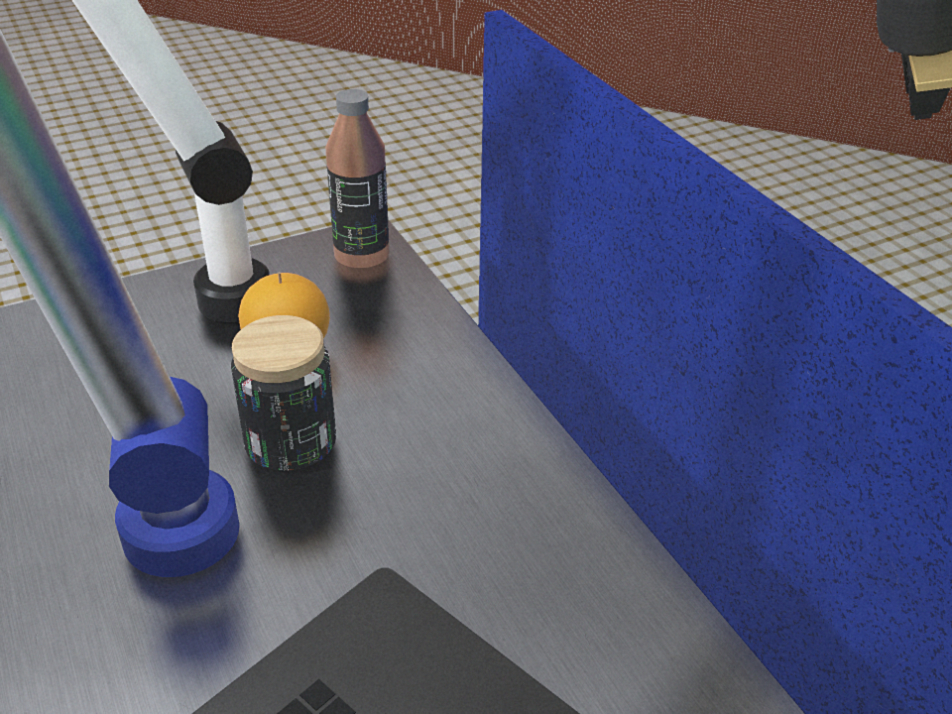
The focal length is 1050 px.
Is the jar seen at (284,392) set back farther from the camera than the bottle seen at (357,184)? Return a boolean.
false
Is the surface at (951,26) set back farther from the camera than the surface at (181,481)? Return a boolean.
false
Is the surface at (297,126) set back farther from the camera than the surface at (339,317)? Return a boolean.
true
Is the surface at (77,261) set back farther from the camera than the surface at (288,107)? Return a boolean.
false
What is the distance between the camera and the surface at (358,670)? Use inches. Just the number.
26.9
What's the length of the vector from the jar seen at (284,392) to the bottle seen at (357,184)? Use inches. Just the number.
11.7
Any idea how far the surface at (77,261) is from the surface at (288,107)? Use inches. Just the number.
105.3
